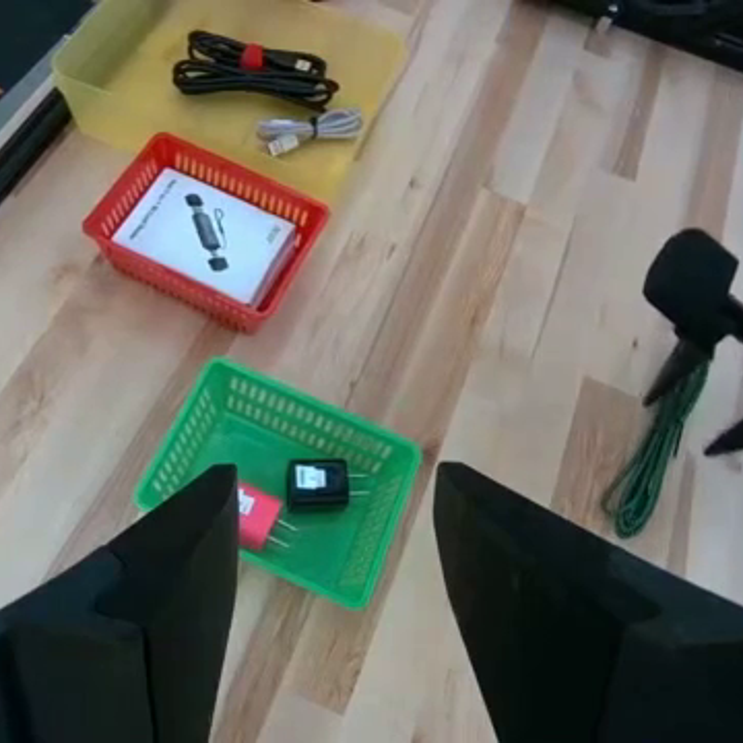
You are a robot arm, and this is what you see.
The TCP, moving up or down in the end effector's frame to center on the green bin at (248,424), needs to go 141 millimeters down.
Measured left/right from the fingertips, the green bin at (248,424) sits 37 millimeters left.
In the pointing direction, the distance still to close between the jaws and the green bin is 348 millimeters.
